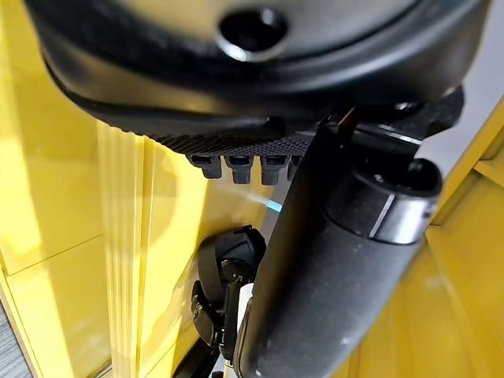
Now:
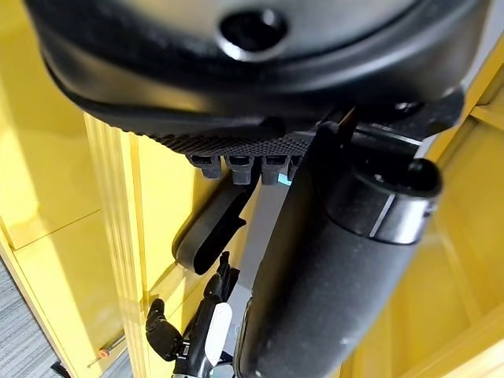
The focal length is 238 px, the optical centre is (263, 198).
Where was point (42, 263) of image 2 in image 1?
[34, 289]
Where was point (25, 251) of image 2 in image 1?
[18, 277]
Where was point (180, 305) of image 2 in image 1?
[174, 345]
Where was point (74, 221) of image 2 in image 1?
[71, 246]
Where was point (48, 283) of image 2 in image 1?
[37, 309]
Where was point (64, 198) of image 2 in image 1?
[65, 223]
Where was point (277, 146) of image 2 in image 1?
on the gripper
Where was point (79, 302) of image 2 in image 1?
[66, 329]
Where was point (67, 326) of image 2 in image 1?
[51, 355]
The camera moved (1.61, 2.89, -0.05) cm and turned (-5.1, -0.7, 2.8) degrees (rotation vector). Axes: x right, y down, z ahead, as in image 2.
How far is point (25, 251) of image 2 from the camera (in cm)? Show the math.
In image 1: (18, 277)
Lens distortion: small
With the camera's turn undone = (18, 277) rotated by (5.1, 0.7, -2.8) degrees = (34, 265)
Shift in y = 265 − 251 = 14 px
Pixels from centre = 265 − 198 = 67 px
Depth = (focal length × move down − pixels from centre × move ahead) / shift = (238 × 2.89 − 67 × (-0.05)) / 14 = (687.82 − (-3.35)) / 14 = 691.17 / 14 = 49.4 cm
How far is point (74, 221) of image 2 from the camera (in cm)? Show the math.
In image 1: (71, 246)
Lens distortion: small
With the camera's turn undone = (71, 246) rotated by (5.1, 0.7, -2.8) degrees = (81, 233)
Shift in y = 233 − 221 = 12 px
Pixels from centre = 233 − 198 = 35 px
Depth = (focal length × move down − pixels from centre × move ahead) / shift = (238 × 2.89 − 35 × (-0.05)) / 12 = (687.82 − (-1.75)) / 12 = 689.57 / 12 = 57.5 cm
